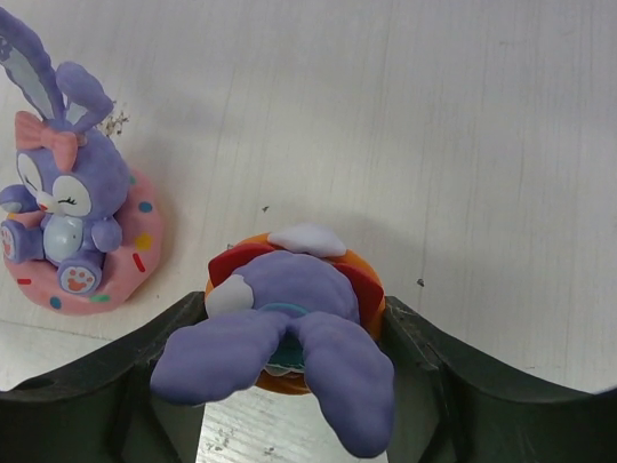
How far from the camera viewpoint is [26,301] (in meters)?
0.18

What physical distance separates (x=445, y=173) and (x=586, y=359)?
0.09m

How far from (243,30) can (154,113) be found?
0.177 feet

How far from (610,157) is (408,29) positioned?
96 mm

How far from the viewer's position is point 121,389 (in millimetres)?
71

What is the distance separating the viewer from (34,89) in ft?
0.41

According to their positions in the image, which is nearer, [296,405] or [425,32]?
[425,32]

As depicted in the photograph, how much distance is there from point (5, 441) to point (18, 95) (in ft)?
0.65

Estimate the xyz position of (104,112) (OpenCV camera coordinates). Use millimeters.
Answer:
(-57, -33, 123)

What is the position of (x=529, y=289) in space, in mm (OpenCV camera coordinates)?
(83, 22, 170)

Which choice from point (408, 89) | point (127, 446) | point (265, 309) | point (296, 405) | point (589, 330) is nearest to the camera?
point (127, 446)

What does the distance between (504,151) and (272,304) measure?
0.13 meters

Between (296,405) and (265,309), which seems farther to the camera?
(296,405)

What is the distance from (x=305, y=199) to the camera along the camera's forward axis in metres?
0.18

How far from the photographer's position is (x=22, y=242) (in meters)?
0.15

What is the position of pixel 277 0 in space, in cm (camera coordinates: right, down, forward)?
(-1.4, -10.3, 19.9)

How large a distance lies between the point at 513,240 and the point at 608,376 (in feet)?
0.19

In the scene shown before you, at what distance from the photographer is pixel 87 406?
0.06 m

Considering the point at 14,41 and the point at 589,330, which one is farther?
the point at 589,330

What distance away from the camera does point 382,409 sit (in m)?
0.07

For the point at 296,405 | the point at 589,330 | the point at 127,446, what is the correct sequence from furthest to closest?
the point at 296,405
the point at 589,330
the point at 127,446

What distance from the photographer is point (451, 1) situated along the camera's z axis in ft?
0.64

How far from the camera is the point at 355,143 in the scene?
184mm
